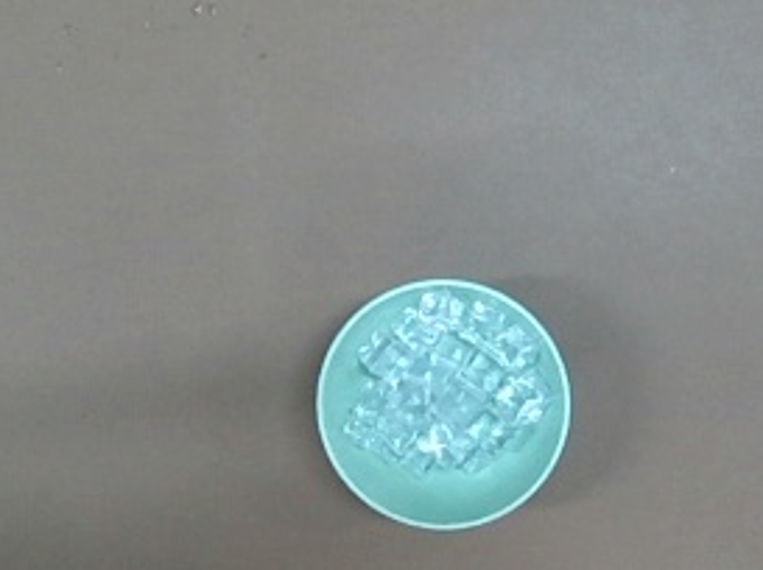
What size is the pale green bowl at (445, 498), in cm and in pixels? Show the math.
Physical size ~ 13.4 cm
Edges: (354, 315), (532, 493)
Size in the image = sqrt((532 - 354)**2 + (493 - 315)**2) = 252 px
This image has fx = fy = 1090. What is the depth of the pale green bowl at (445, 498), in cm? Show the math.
Distance = focal length * physical size / size in the image = 1090 * 13.4 / 252 = 58.0 cm
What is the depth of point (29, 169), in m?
0.610
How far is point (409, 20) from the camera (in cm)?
59.4
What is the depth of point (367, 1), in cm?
59.2
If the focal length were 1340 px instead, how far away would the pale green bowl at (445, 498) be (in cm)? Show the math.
Distance = focal length * physical size / size in the image = 1340 * 13.4 / 252 = 71.3 cm
